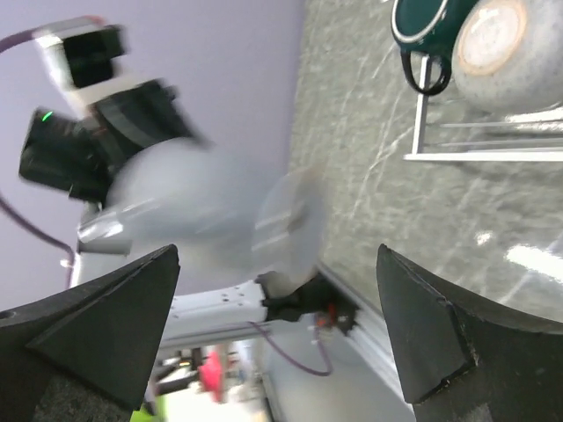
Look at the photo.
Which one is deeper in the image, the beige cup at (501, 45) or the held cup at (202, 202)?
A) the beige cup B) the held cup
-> A)
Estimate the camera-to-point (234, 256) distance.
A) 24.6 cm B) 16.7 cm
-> B)
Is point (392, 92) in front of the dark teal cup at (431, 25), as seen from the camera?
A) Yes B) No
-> B)
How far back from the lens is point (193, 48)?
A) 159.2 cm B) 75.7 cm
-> B)
